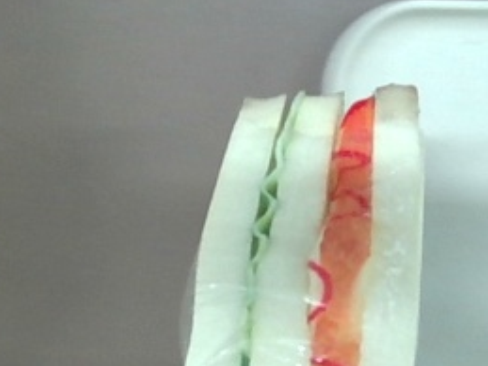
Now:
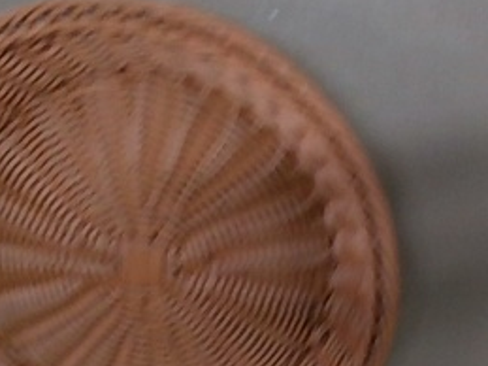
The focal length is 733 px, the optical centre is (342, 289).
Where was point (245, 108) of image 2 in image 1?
out of view
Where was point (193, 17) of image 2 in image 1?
out of view
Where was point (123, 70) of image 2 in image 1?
out of view
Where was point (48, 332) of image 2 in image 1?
out of view
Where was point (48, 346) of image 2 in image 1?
out of view
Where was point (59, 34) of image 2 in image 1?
out of view
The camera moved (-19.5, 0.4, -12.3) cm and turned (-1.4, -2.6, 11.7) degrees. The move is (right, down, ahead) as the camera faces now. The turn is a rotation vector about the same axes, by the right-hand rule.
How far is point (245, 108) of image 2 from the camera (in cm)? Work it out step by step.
In image 1: out of view, so can't triangulate
Estimated depth ~ 39.9 cm
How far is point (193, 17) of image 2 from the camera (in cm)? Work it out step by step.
In image 1: out of view, so can't triangulate
Estimated depth ~ 34.4 cm
